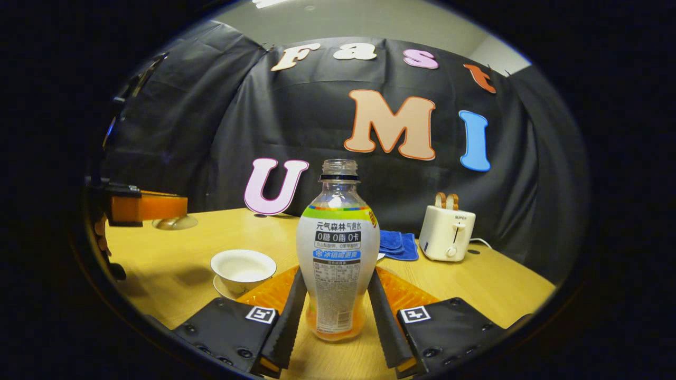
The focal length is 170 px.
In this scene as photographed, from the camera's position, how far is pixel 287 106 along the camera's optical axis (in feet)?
2.33

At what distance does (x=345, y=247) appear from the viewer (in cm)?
9.3

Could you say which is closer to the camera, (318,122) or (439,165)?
(439,165)

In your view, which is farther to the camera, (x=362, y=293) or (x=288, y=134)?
(x=288, y=134)

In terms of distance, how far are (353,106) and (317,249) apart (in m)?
0.73

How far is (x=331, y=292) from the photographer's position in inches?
3.79

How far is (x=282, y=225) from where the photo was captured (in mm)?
620

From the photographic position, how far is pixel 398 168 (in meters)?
0.63

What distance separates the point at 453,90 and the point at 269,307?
97.6 centimetres

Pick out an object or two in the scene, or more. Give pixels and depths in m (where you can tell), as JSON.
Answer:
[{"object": "toaster", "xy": [447, 233], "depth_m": 0.379}, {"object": "uncapped water bottle", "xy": [338, 253]}, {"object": "open white teacup", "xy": [243, 266]}]

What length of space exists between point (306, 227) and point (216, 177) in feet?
2.87

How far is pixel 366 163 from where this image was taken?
2.162ft

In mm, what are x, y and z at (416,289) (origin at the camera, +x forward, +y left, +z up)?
(88, -52, -73)

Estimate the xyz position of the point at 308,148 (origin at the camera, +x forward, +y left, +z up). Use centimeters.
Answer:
(70.6, 13.4, 22.9)

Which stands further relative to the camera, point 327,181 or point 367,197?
point 367,197

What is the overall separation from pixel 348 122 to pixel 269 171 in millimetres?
433

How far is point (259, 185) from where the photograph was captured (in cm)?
72.6

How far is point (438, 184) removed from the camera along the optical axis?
1.935 feet
